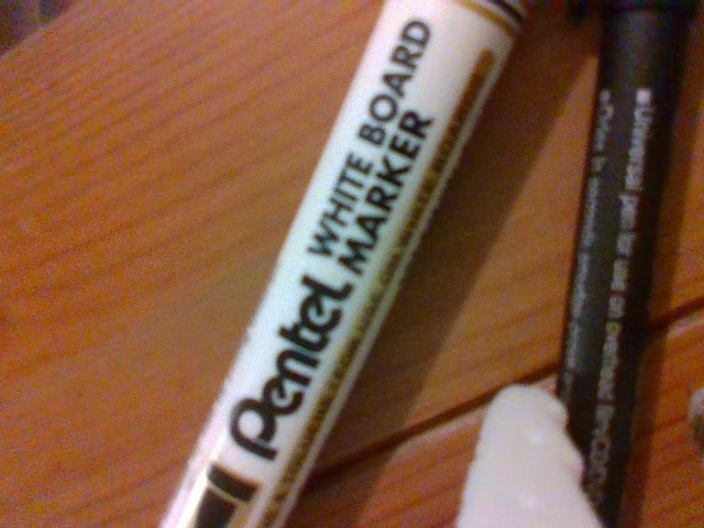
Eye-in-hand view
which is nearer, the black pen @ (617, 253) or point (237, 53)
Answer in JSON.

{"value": "black pen @ (617, 253)"}

